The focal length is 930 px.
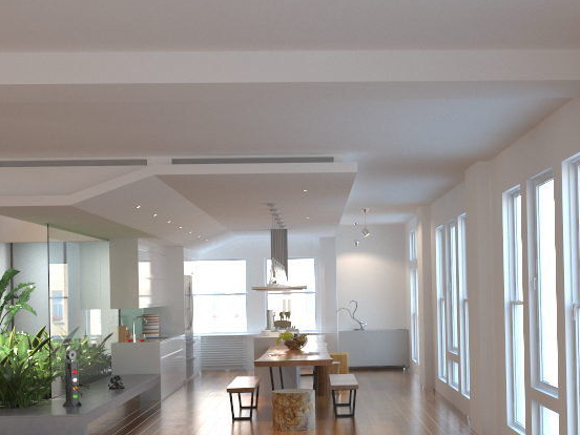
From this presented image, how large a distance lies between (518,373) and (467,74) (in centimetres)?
380

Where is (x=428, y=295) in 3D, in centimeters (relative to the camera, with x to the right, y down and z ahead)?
(205, 116, 1369)

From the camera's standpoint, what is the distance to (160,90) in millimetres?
5463

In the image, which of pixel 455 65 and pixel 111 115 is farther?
pixel 111 115

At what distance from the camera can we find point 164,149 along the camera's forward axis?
8161 millimetres

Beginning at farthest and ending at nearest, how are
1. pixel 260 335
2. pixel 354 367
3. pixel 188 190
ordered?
pixel 354 367
pixel 260 335
pixel 188 190

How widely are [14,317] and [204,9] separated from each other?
10.3m

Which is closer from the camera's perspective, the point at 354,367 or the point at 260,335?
the point at 260,335

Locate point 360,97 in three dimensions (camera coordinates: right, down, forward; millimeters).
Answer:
(430, -721, 5653)

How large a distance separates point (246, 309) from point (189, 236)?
4.11 meters

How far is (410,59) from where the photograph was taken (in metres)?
5.24

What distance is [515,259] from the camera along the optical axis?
835cm

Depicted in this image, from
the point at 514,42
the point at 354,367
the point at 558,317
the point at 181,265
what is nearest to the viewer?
the point at 514,42

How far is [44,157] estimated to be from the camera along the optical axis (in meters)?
8.53

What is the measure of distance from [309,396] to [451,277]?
3153 millimetres

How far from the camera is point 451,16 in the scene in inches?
181

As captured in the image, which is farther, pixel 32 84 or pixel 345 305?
pixel 345 305

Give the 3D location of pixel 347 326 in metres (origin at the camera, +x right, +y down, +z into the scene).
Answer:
(1.09, 2.06, 17.57)

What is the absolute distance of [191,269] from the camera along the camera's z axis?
54.7 ft

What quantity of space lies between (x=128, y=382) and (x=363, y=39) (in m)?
7.78

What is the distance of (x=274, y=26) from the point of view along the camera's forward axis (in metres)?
4.79

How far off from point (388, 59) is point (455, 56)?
38 cm

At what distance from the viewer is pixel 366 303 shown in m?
17.6
